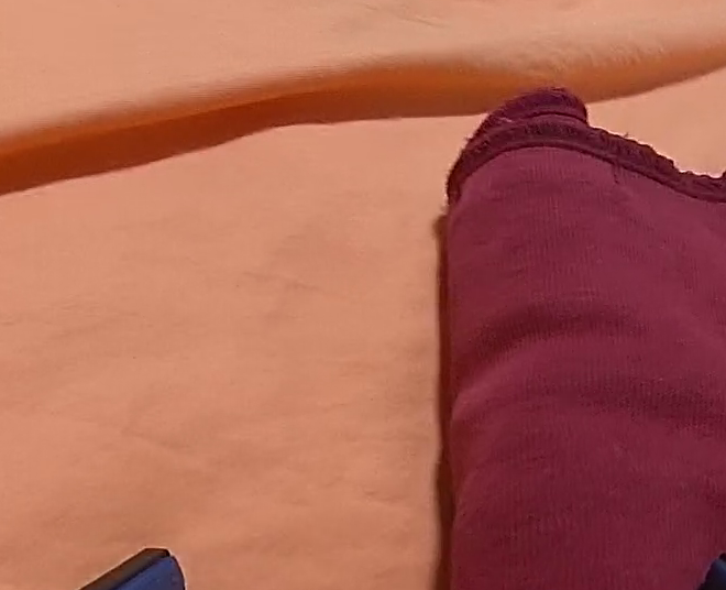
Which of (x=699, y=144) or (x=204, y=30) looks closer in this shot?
(x=204, y=30)

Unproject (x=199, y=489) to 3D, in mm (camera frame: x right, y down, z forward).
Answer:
(-31, 36, 151)

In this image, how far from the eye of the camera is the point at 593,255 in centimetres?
17.3

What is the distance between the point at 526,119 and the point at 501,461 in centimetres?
9.7

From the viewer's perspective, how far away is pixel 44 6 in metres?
0.247

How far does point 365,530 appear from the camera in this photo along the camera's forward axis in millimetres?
158

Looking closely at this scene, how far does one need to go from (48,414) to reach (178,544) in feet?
0.119

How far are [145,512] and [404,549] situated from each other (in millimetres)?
52

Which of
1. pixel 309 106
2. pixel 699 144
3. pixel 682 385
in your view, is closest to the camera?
pixel 682 385

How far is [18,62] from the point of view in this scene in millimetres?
214

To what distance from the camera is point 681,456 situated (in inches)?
5.40

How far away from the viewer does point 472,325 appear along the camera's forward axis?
0.178 m

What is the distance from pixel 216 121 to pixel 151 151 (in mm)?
23

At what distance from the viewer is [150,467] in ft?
0.493

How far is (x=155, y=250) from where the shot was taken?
18.9 cm

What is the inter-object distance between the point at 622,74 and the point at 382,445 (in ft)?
0.859

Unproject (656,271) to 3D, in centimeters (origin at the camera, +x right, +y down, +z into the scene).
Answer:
(6.3, -0.6, 17.0)

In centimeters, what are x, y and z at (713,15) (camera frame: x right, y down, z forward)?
(21.9, -18.3, 47.0)

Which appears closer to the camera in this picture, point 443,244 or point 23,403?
point 23,403

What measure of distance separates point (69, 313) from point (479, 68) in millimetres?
178

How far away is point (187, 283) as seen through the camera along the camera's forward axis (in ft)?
0.608

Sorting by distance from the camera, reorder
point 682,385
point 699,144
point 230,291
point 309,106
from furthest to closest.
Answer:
point 699,144 > point 309,106 > point 230,291 > point 682,385

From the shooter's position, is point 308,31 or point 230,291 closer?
point 230,291
